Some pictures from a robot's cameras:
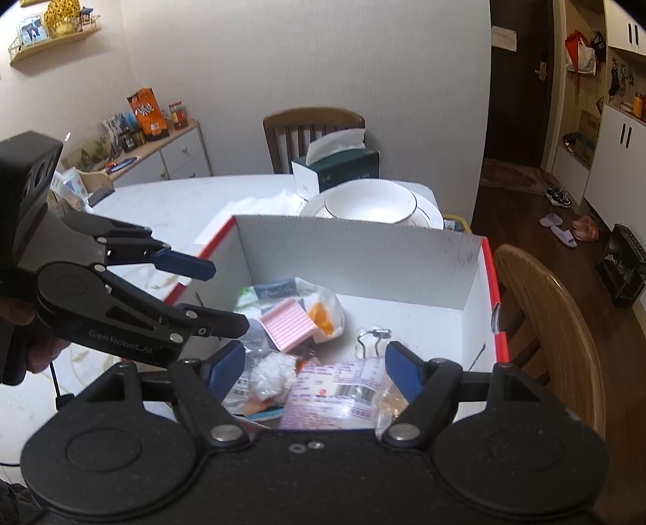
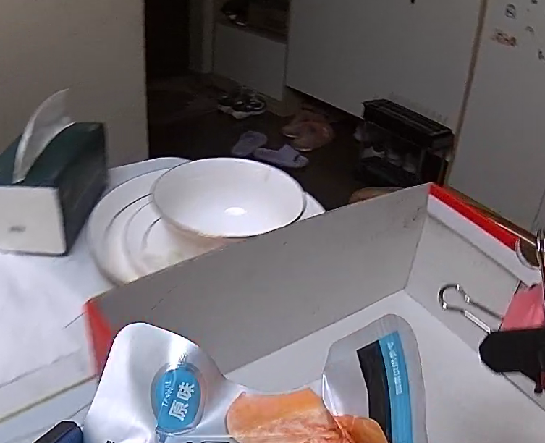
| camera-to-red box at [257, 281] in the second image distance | 0.34 meters |
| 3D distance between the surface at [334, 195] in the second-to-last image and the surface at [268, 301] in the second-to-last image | 0.17 meters |
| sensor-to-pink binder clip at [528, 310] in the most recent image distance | 0.22 meters |
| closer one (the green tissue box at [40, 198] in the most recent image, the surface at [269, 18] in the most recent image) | the green tissue box at [40, 198] in the most recent image |
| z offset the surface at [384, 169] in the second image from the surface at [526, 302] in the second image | 2.01 meters |
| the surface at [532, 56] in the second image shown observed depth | 1.66 meters |
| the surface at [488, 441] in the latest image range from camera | 0.33 meters |
